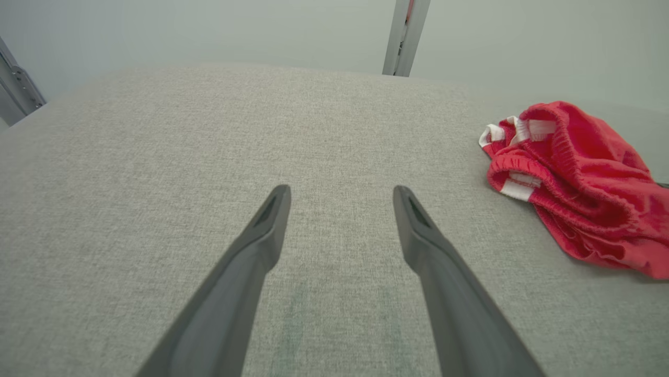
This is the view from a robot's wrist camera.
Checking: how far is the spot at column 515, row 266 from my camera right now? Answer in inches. 6.6 inches.
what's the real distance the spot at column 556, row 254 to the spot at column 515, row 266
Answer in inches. 1.5 inches.
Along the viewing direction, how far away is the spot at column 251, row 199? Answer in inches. 7.3 inches.
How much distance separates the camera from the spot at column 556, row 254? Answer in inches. 6.9 inches.
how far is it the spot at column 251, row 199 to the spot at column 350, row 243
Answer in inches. 3.1 inches.
